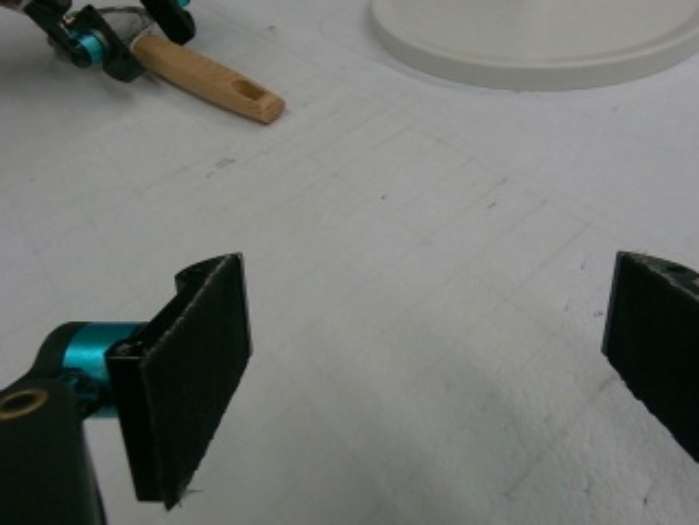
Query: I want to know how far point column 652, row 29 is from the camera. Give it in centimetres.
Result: 23.1
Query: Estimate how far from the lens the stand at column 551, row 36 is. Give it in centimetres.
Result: 24.1
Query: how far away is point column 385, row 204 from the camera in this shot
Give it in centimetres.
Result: 19.6
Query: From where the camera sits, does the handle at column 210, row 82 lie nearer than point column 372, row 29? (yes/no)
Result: Yes.
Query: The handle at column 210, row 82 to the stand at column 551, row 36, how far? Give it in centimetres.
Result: 18.1
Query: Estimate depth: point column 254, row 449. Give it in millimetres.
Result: 138
